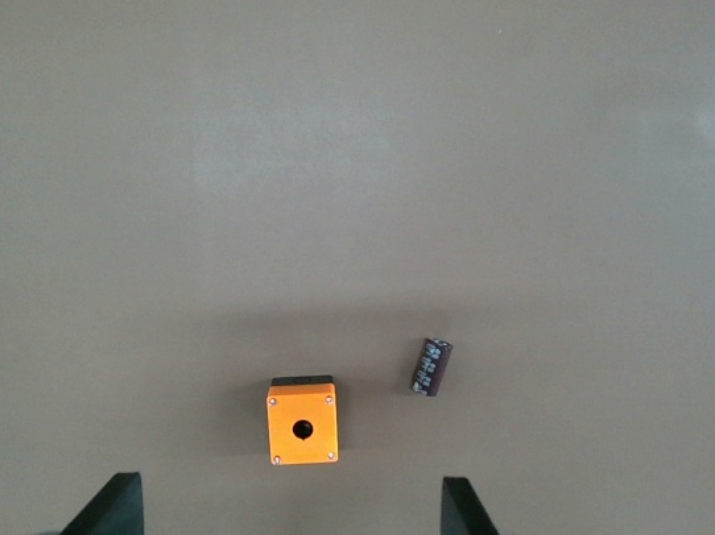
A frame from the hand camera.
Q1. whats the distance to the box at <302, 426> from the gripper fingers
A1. Roughly 15.6 in

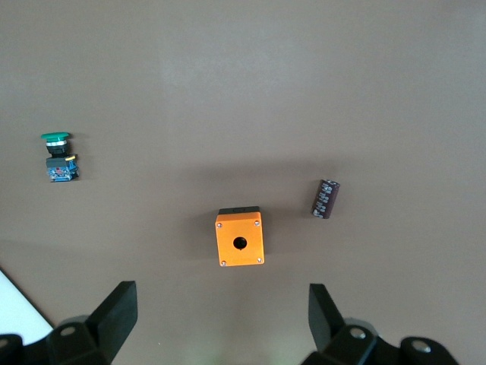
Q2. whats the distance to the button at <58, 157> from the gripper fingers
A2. Roughly 17.0 in

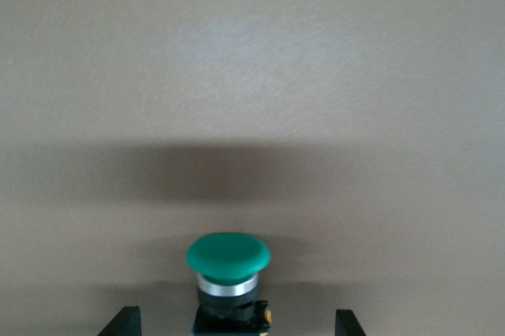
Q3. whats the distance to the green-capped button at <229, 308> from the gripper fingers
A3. Roughly 0.6 in

